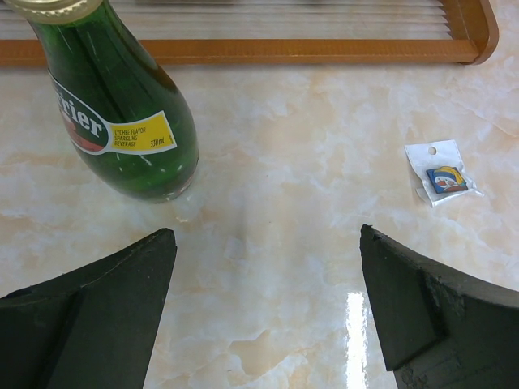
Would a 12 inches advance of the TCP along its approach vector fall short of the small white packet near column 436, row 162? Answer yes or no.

no

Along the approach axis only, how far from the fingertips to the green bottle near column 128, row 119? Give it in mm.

about 29 millimetres

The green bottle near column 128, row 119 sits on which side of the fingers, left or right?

left

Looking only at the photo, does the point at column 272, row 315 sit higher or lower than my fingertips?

lower

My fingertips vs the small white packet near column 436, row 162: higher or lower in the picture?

lower

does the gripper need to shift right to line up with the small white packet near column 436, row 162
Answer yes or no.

yes

